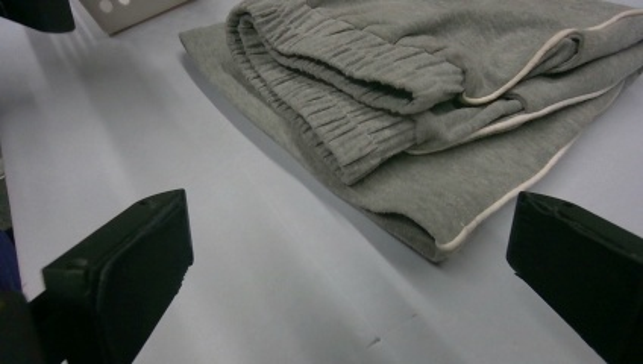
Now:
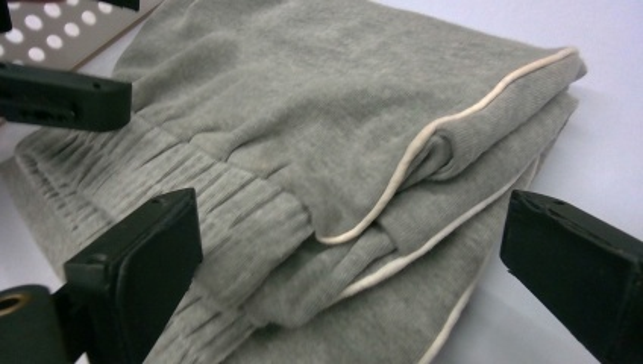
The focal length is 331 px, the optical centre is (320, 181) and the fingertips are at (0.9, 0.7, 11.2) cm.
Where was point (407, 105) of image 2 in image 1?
[537, 27]
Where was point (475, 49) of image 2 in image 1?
[589, 4]
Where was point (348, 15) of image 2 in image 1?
out of view
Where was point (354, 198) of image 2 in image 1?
[495, 75]
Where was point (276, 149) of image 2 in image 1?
[436, 40]
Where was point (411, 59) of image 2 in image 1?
[537, 6]
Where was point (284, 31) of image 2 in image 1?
out of view
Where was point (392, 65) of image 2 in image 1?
[521, 8]
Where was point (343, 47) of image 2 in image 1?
out of view
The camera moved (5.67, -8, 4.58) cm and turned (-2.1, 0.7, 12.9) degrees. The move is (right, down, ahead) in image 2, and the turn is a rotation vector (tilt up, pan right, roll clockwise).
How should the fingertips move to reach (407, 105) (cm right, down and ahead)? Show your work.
In image 1: (537, 27)
Lens distortion: small
With the camera's turn undone = (537, 27) rotated by (2.1, -0.7, -12.9) degrees = (494, -32)
Shift in y = -32 - 105 = -137 px
Pixels from centre = -32 - 181 = -213 px
Depth = (focal length · move down - pixels from centre · move ahead) / shift = (331 · (-8) - (-213) · 4.58) / (-137) = (-2648 - (-975.54)) / (-137) = -1672.46 / (-137) = 12.2 cm
Right of the camera = (x - centre x) · depth / focal length = (407 - 320) · 12.2 / 331 = 3.2 cm
Down from the camera = (y - centre y) · depth / focal length = (105 - 181) · 12.2 / 331 = -2.8 cm
From the fingertips = (right, down, depth) - fingertips = (3.2, -2.8, 12.2) - (0.9, 0.7, 11.2) = (2.3, -3.5, 1.0) cm
Would the fingertips close on that exact spot? no
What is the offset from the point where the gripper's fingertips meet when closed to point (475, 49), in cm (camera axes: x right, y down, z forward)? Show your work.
In image 1: (589, 4)
Lens distortion: small
With the camera's turn undone = (589, 4) rotated by (2.1, -0.7, -12.9) degrees = (541, -67)
Shift in y = -67 - 49 = -116 px
Pixels from centre = -67 - 181 = -248 px
Depth = (focal length · move down - pixels from centre · move ahead) / shift = (331 · (-8) - (-248) · 4.58) / (-116) = (-2648 - (-1135.84)) / (-116) = -1512.16 / (-116) = 13.0 cm
Right of the camera = (x - centre x) · depth / focal length = (475 - 320) · 13.0 / 331 = 6.1 cm
Down from the camera = (y - centre y) · depth / focal length = (49 - 181) · 13.0 / 331 = -5.2 cm
From the fingertips = (right, down, depth) - fingertips = (6.1, -5.2, 13.0) - (0.9, 0.7, 11.2) = (5.2, -5.9, 1.8) cm
Would the fingertips close on that exact spot? no
